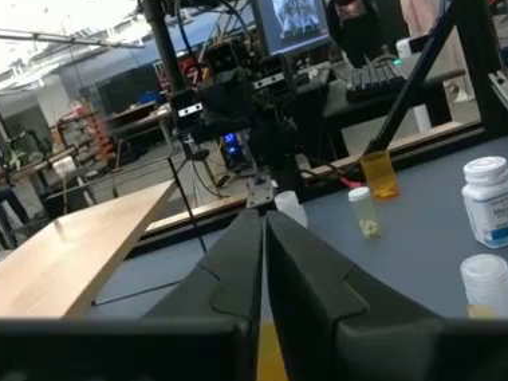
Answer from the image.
Relative to the jaws, the side-to-side position of the white bottle at <495, 200> is 26.0 cm to the right.
For the fingertips to be even with the white bottle at <495, 200>, the arm must advance 29.2 cm.
